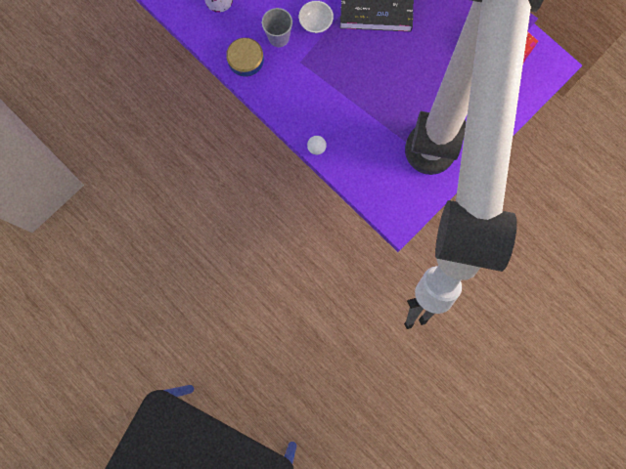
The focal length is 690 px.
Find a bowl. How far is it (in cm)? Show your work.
Pixel: (316, 17)
Edges: (299, 17), (333, 17)
Size in pixels = 333 − 299 = 34 px
Real size ≈ 7.8 cm
Depth = focal length × real size / size in pixels = 690 × 7.8 / 34 = 158.3 cm
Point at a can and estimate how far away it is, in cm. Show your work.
Pixel: (245, 57)
Edges: (240, 38), (250, 76)
Size in pixels = √((250 − 240)² + (76 − 38)²) = 39 px
Real size ≈ 9.0 cm
Depth = focal length × real size / size in pixels = 690 × 9.0 / 39 = 159.2 cm
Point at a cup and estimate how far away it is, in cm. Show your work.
Pixel: (277, 26)
Edges: (277, 8), (277, 46)
Size in pixels = 46 − 8 = 38 px
Real size ≈ 8.4 cm
Depth = focal length × real size / size in pixels = 690 × 8.4 / 38 = 152.5 cm
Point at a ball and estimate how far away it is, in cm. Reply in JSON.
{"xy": [316, 145], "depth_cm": 152.9}
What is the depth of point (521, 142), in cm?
238.3
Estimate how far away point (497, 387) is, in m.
2.235
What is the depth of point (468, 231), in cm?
96.3
